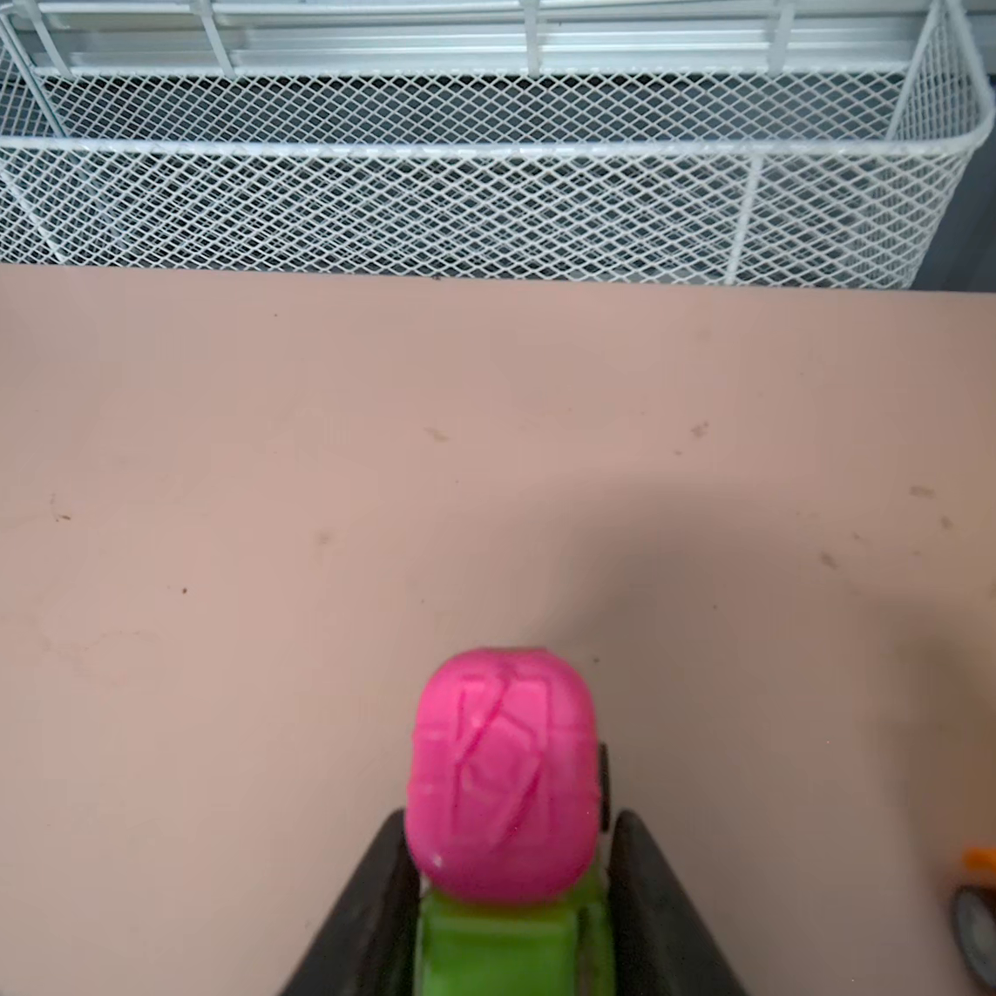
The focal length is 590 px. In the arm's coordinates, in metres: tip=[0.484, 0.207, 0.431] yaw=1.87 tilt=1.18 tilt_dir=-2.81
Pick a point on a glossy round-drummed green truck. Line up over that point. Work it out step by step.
Glossy round-drummed green truck: at (498, 750)
Going straight down, the gripper lands at: (509, 842)
Error right in the image ~ 0.001 m
Error up in the image ~ 0.003 m
Image right, in the arm's axes = (cos(yaw), sin(yaw)) = (cos(1.87), sin(1.87)) = (-0.295, 0.956)
Image up, in the arm's axes = (-sin(yaw), cos(yaw)) = (-0.956, -0.295)
Move = error right * image right + error up * image up = 0.001 * (-0.295, 0.956) + 0.003 * (-0.956, -0.295) = (-0.003, 0.000) m
Goal = tip + move = (0.484, 0.207) + (-0.003, 0.000) = (0.481, 0.207) m
Length of the move = sqrt((-0.003)**2 + 0.000**2) = 0.003 m
Lined up already (within 0.02 m)? 0.003 < 0.02, so yes
